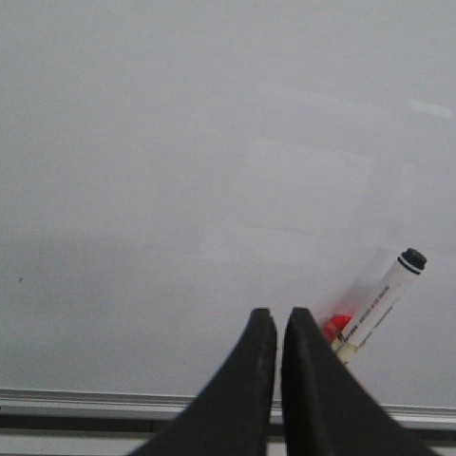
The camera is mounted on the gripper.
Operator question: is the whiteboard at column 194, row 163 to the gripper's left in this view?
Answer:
Yes.
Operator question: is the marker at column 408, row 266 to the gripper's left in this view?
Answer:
No.
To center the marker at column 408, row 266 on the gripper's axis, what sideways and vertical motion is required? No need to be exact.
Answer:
Right: 7 centimetres, down: 5 centimetres.
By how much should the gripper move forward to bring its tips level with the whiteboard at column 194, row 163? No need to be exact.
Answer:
14 centimetres.
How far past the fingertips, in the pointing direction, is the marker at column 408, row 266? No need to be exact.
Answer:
13 centimetres.
